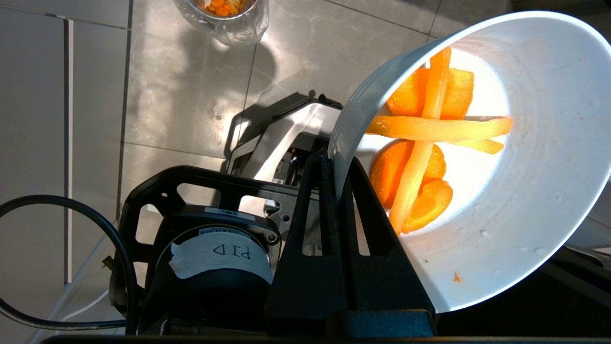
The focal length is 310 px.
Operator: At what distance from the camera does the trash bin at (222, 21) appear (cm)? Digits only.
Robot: 71.0
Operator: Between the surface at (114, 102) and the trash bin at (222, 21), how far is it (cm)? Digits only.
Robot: 41.3
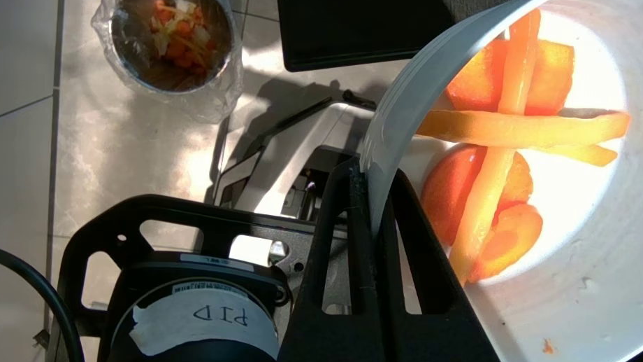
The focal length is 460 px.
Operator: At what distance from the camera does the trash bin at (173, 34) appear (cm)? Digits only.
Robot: 82.9
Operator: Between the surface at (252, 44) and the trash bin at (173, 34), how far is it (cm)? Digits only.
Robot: 24.6
